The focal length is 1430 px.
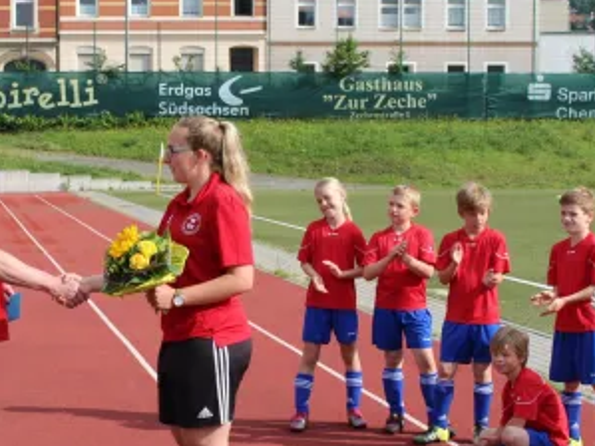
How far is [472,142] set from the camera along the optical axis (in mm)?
50274

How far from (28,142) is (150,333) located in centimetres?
3726

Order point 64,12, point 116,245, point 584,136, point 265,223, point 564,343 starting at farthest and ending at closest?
point 64,12 → point 584,136 → point 265,223 → point 564,343 → point 116,245

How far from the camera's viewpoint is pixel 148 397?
1021 centimetres

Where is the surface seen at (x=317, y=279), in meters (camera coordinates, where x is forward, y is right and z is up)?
(8.93, 0.12, -0.35)

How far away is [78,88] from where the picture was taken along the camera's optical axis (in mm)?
51853

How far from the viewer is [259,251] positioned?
22088mm

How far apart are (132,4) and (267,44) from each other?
6179mm

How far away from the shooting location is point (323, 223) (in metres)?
9.04

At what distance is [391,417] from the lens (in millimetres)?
9035

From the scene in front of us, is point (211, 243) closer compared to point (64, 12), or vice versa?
point (211, 243)

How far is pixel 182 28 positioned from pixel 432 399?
5499 cm

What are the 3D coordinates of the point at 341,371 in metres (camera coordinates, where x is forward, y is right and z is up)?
(11.33, 0.34, -1.17)

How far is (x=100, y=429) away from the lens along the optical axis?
902 cm

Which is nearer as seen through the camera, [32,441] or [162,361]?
[162,361]

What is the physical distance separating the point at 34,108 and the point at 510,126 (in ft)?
56.3

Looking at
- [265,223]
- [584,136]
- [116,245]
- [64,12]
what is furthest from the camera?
[64,12]

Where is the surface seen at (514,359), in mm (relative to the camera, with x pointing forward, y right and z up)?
(8049, 1195, -754)

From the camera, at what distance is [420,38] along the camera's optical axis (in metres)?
63.8

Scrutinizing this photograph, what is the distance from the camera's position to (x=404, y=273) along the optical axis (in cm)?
892

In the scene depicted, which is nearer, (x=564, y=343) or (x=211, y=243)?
(x=211, y=243)

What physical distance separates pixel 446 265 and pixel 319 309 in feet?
3.30

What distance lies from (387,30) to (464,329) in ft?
184
